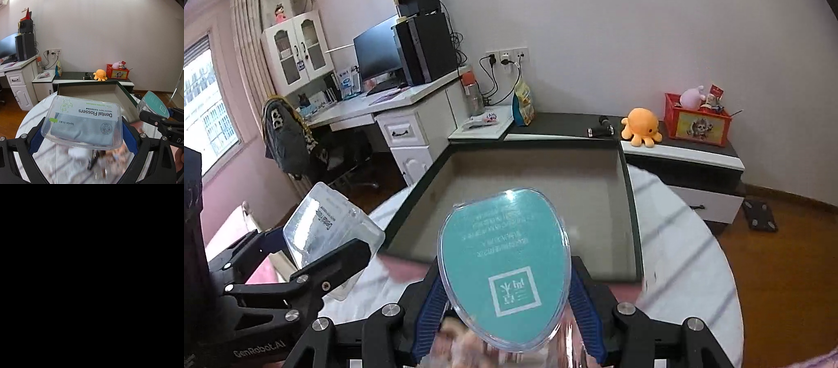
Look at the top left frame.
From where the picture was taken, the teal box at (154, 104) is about 123 mm away.
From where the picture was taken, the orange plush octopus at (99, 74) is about 1156 mm away.
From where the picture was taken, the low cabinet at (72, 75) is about 1243 mm away.
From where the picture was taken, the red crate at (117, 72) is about 1262 mm away.
